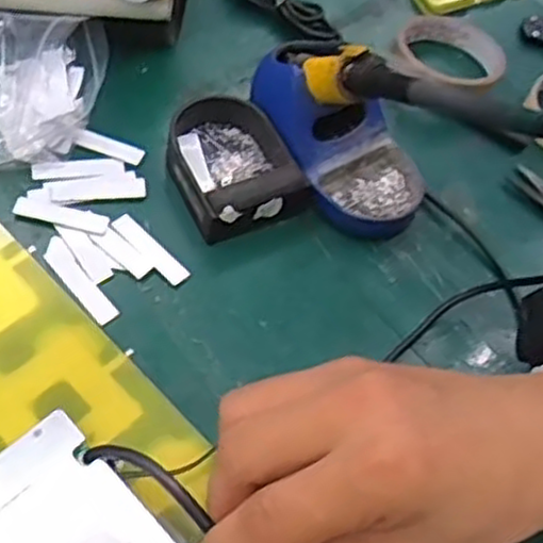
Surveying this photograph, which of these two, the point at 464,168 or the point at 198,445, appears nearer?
the point at 198,445

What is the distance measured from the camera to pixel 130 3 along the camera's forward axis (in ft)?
1.796

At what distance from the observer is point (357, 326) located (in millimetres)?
522

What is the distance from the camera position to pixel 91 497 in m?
0.291

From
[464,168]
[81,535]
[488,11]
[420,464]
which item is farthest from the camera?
[488,11]

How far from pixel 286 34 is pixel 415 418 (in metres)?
0.447

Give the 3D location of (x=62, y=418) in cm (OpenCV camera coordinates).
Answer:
(-8.1, 5.7, 30.3)

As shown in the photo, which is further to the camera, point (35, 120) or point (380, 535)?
point (35, 120)

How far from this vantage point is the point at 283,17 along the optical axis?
25.19 inches

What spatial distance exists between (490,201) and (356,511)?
381 mm

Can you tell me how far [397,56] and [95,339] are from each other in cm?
38.3

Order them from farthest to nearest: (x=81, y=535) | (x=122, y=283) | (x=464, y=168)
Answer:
(x=464, y=168) → (x=122, y=283) → (x=81, y=535)

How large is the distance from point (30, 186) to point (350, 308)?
231mm

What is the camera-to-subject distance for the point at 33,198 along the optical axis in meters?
0.529

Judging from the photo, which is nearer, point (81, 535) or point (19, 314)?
point (81, 535)

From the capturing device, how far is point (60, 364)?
32.8cm

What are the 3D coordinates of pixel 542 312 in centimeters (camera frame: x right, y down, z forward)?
(11.8, 1.8, 36.6)

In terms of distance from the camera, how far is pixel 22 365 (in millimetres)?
326

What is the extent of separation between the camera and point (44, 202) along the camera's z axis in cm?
52.9

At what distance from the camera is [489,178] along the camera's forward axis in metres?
0.599

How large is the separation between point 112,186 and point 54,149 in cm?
5.1

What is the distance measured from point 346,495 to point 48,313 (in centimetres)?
15.7

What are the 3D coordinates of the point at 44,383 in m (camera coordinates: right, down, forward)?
(-0.094, 0.047, 0.323)
